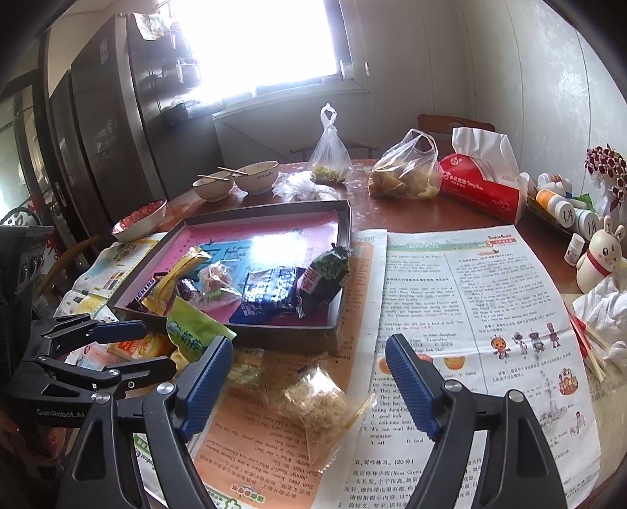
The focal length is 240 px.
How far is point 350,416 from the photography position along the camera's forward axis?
0.13 meters

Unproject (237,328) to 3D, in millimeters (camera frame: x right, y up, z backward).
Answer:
(-59, -44, -186)

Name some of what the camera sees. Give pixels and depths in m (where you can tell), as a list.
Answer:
- clear packet (317, 403)
- tabletop (392, 211): 0.380 m

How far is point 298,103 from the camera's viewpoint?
1.08m

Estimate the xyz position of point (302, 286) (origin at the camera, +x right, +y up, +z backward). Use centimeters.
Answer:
(-0.7, -1.0, -20.1)

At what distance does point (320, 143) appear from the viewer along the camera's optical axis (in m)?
0.49

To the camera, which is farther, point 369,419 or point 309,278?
point 309,278

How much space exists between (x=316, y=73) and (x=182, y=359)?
1463mm

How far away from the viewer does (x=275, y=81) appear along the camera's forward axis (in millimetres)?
1061

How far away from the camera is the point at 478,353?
0.17 meters

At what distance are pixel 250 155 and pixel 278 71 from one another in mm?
562

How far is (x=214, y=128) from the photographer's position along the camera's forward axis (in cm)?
117.2

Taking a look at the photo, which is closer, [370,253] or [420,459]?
[420,459]

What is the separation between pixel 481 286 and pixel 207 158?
1394mm

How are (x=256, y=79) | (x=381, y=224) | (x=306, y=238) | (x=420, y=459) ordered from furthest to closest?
(x=256, y=79)
(x=381, y=224)
(x=306, y=238)
(x=420, y=459)

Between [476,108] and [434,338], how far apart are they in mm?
1384

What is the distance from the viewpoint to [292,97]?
1.06 m

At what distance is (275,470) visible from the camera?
12.5 centimetres
